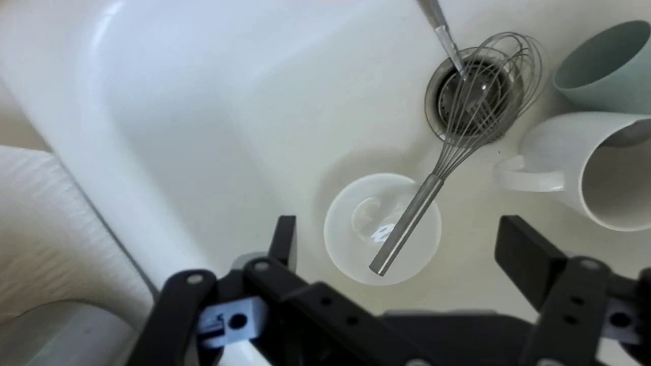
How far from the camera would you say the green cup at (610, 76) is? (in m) about 0.348 metres
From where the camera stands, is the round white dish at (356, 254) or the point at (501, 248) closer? the point at (501, 248)
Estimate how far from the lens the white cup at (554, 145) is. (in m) about 0.347 metres
